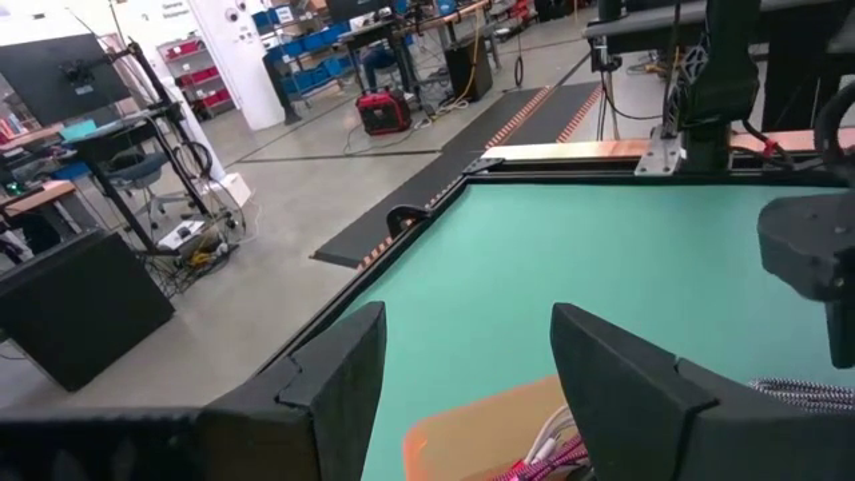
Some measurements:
Q1. Along the tool's up/down axis, how far is the orange tray at (466, 434) from the gripper's pointing line?
a) 19.6 cm up b) 19.6 cm down
A1. b

Q2. I want to know how far the orange tray at (466, 434) is from the camera.
a) 69.8 cm b) 33.2 cm
A2. b

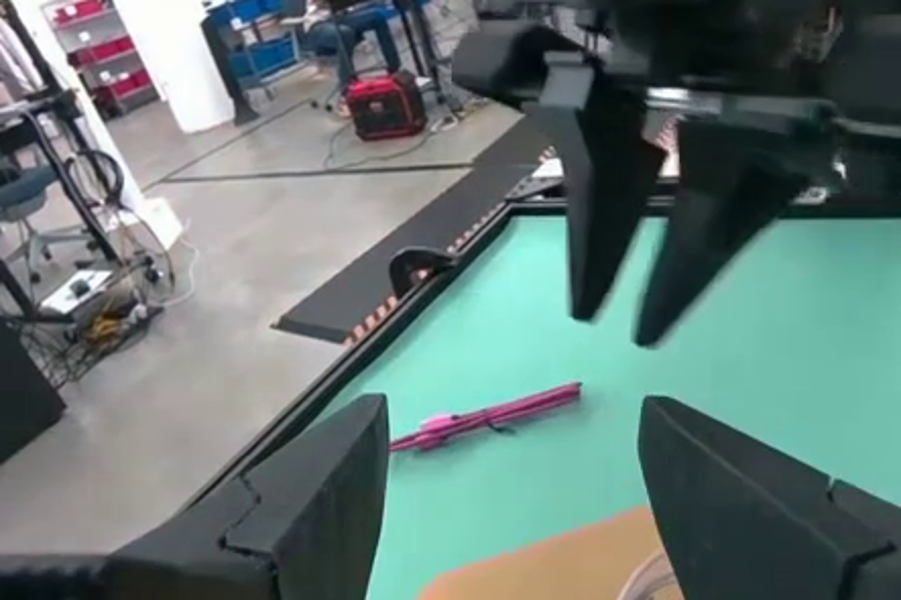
Q3. Along the tool's up/down axis, how far is the tray at (503, 598) from the gripper's pointing line?
a) 19.8 cm down b) 19.8 cm up
A3. a

Q4. I want to know how far the tray at (503, 598) is from the camera.
a) 13.8 cm b) 33.4 cm c) 21.5 cm
A4. b

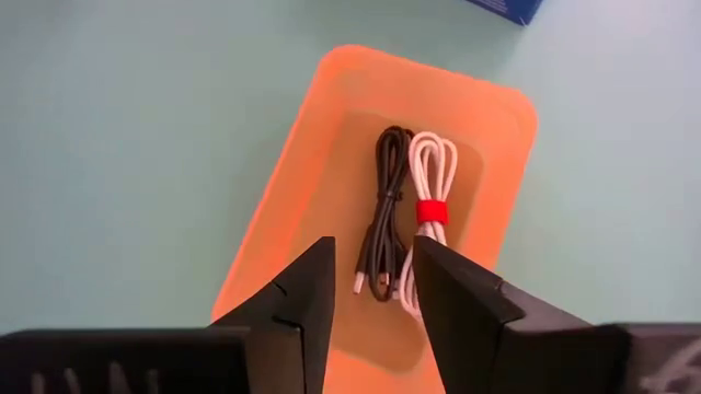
Q5. I want to know how far the orange tray at (328, 142) is from the camera.
a) 56.5 cm b) 38.8 cm c) 26.6 cm d) 82.4 cm
A5. c

